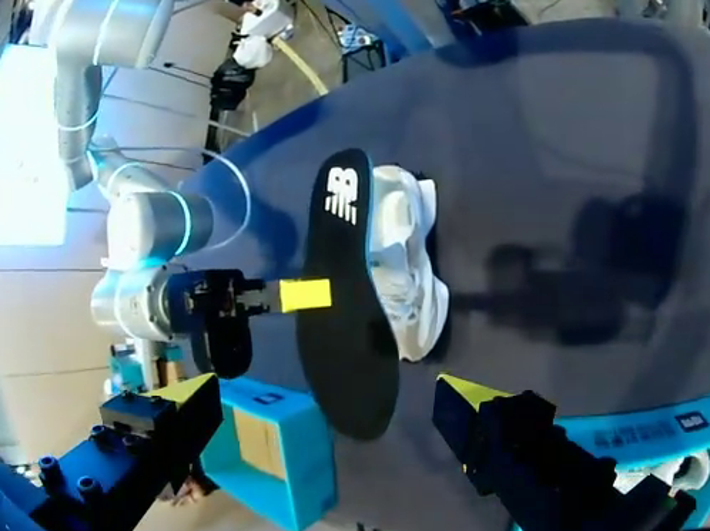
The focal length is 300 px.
Q1. Could you estimate how far the insole at x=345, y=303 is from the camera?
A1. 238 millimetres

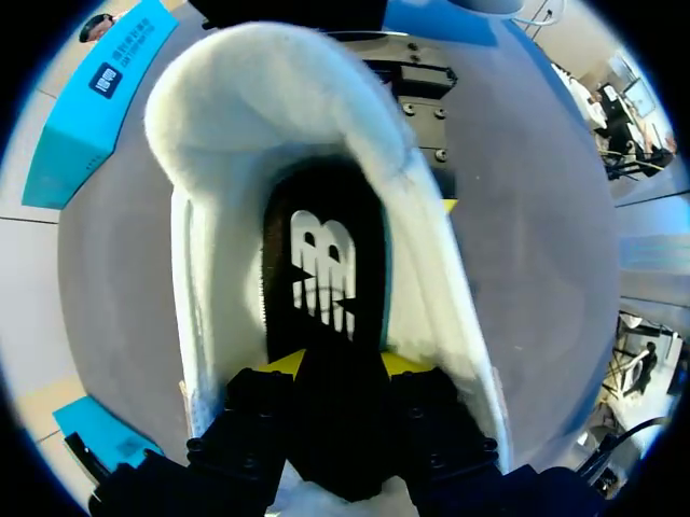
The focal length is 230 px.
Q2. Could you estimate how far point x=502, y=162 is from the camera?
A2. 131 millimetres

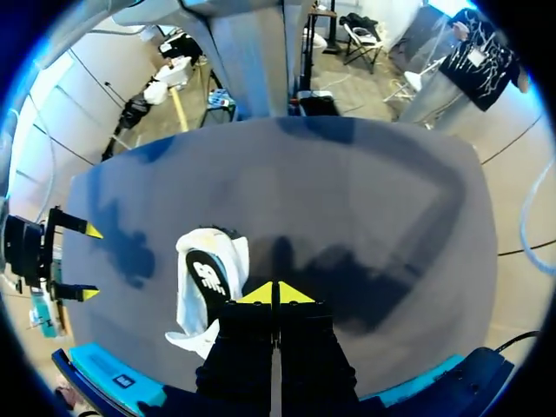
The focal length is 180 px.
Q3. Could you estimate how far the shoe at x=206, y=281 is from the camera?
A3. 234 millimetres

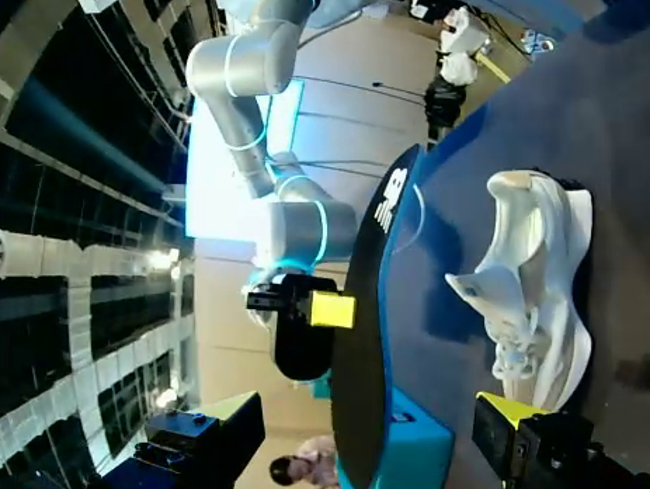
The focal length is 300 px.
Q4. Could you estimate how far point x=440, y=375 is from the camera?
A4. 516 millimetres

